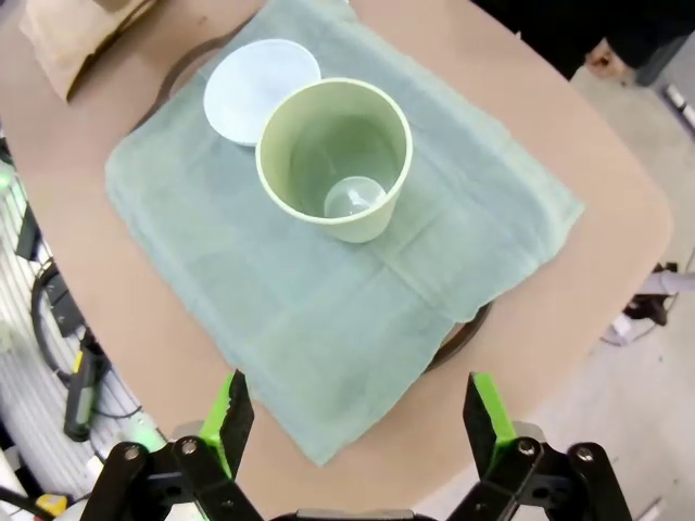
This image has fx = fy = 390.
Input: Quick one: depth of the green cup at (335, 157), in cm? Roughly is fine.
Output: 32cm.
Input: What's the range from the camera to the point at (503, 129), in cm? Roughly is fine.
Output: 36cm.
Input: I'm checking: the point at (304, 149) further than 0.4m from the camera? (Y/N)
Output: N.
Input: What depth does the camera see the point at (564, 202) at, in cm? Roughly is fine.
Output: 35cm.
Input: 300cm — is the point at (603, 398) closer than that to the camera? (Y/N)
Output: Y.
